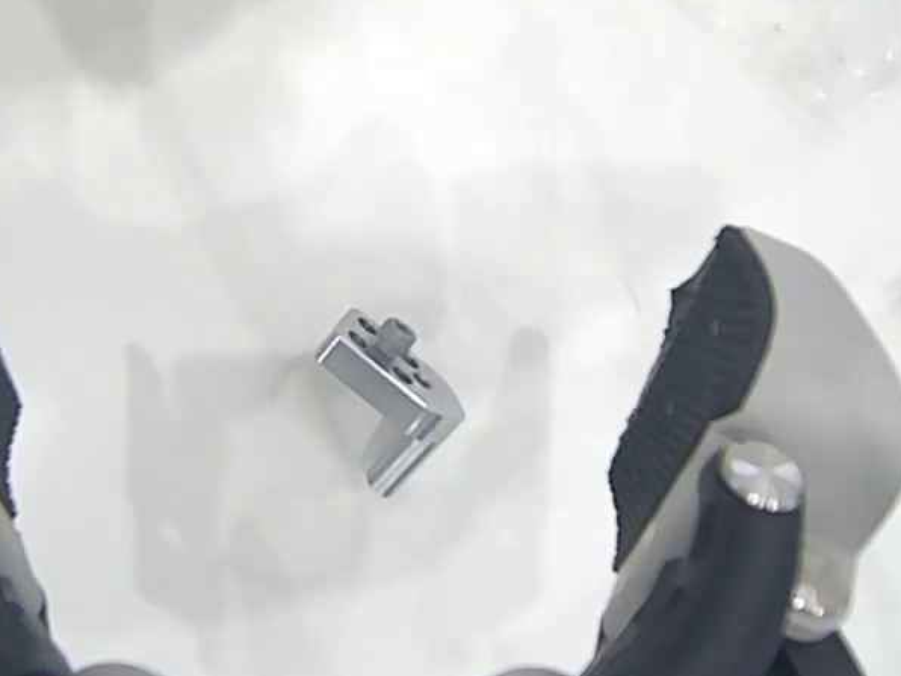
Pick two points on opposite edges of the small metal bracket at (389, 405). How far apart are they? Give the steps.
Actual size ≈ 4.3 cm
Endpoints: (337, 325), (423, 457)
Size in pixels = √((423 − 337)² + (457 − 325)²) = 158 px
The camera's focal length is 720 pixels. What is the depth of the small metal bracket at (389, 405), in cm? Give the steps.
Depth = focal length × actual size ÷ size in pixels = 720 × 4.3 ÷ 158 = 19.6 cm
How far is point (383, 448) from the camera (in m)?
0.21
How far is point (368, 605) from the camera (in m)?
0.21
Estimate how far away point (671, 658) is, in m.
0.06
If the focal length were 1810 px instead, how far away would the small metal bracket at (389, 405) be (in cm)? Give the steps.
Depth = focal length × actual size ÷ size in pixels = 1810 × 4.3 ÷ 158 = 49.3 cm
